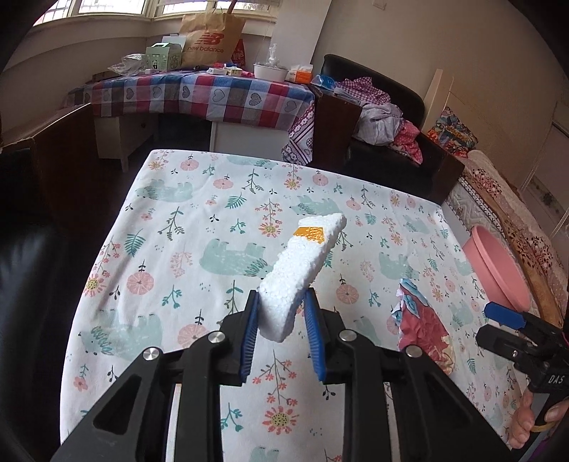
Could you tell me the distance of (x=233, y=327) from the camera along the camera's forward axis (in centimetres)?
8.5

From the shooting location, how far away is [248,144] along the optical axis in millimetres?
944

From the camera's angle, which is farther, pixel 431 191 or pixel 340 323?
pixel 431 191

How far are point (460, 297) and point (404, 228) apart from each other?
140mm

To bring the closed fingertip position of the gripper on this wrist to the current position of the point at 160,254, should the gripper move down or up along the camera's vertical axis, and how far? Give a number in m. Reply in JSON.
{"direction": "up", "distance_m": 0.023}

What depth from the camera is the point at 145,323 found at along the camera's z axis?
127mm

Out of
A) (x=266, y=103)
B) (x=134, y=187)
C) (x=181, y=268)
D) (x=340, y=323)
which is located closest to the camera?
(x=340, y=323)

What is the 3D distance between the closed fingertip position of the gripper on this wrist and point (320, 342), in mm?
56

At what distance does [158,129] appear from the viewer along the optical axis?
4.012ft

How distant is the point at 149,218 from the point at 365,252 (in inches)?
9.33

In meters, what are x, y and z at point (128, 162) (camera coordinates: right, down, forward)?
(-0.921, -0.469, 1.001)

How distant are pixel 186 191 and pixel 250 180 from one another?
0.277ft

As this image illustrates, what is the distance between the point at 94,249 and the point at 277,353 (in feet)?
2.89

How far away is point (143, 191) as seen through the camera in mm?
208

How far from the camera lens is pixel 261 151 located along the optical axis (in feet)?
3.17

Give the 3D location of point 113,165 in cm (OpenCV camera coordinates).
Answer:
(-100.1, -45.1, 94.8)

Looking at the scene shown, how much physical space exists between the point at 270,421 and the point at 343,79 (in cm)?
149.4

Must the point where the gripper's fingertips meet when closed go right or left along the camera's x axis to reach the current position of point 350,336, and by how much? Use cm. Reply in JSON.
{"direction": "right", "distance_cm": 2.6}

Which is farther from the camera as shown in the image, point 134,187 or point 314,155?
point 314,155

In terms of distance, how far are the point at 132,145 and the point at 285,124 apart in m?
0.89

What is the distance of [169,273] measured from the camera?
16.1 cm

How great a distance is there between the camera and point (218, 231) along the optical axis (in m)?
0.20

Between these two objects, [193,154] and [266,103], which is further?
[266,103]

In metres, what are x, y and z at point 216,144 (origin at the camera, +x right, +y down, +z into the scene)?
(-0.327, -0.468, 0.954)

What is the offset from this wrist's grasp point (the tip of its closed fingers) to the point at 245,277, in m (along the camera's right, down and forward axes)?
(-0.031, -0.005, 0.049)

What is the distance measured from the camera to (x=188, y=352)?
66 millimetres

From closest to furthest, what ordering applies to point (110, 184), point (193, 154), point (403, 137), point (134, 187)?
point (134, 187) < point (193, 154) < point (110, 184) < point (403, 137)
